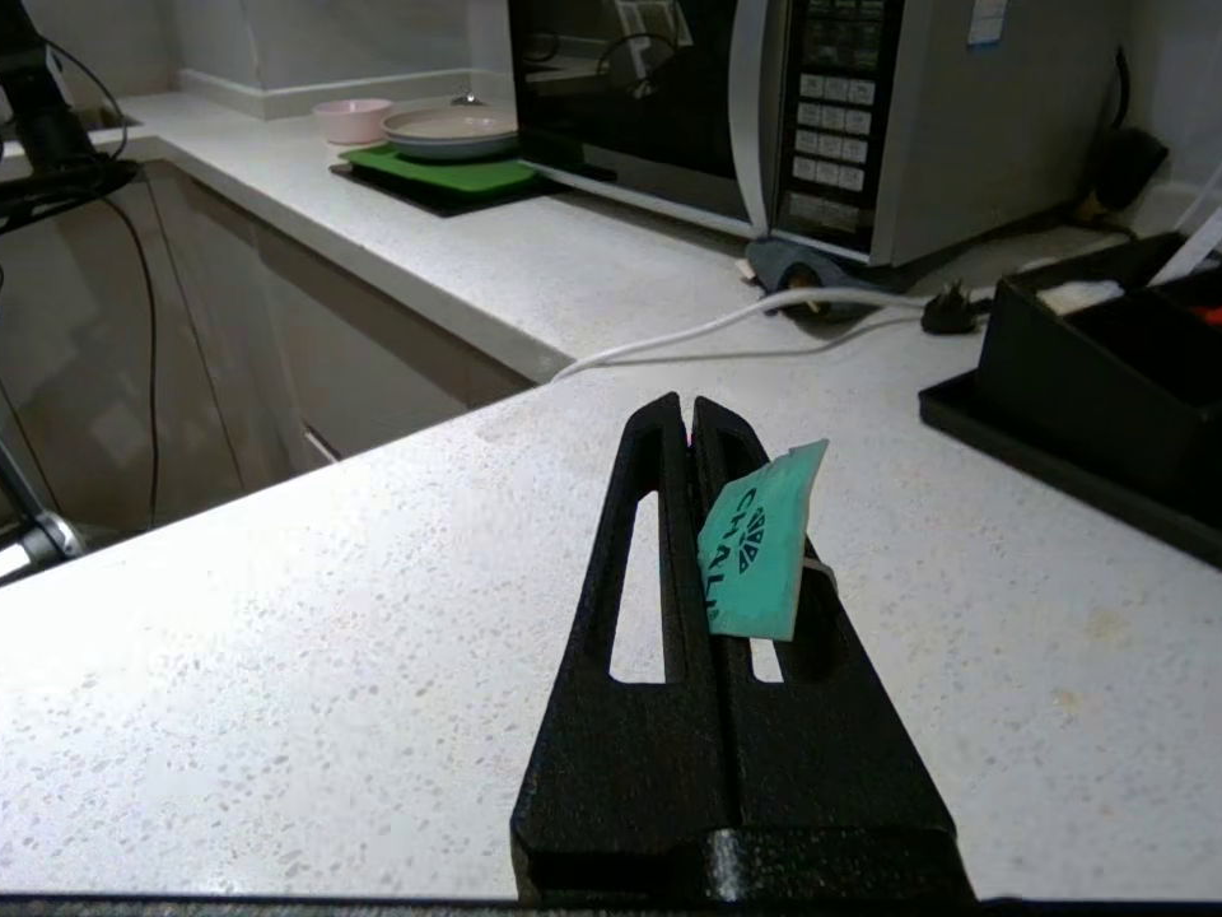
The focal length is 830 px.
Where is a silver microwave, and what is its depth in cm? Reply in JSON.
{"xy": [866, 129], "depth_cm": 58.7}
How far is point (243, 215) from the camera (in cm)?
115.3
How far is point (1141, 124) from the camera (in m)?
0.757
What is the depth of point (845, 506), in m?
0.428
